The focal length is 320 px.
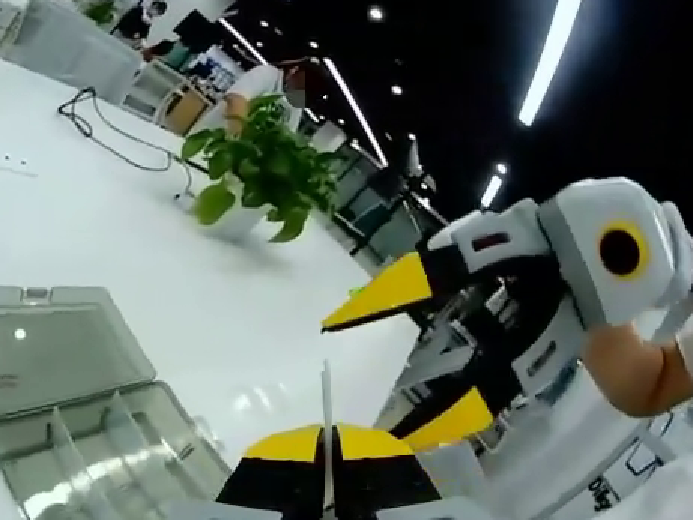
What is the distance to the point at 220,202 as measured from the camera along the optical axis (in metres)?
0.57

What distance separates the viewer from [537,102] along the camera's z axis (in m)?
2.02

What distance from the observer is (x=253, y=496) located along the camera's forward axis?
0.188 ft

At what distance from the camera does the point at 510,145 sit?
3.50 meters

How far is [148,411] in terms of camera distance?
206 mm

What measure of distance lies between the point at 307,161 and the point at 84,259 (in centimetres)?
44.1

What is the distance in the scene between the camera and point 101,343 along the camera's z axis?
0.21m

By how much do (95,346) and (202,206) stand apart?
1.369 feet

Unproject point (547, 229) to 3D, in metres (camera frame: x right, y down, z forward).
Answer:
(0.108, -0.018, 0.145)

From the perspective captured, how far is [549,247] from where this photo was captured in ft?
0.48

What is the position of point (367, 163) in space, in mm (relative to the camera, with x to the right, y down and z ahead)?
(383, -1718, 5430)

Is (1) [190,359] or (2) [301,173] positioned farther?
(2) [301,173]

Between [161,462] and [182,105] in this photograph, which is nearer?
[161,462]

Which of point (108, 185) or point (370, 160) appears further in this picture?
point (370, 160)

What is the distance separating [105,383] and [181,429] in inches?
2.79

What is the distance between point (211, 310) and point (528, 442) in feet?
8.26

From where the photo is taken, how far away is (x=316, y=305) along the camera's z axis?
77.3 cm

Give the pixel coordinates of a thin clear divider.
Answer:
[325,397]
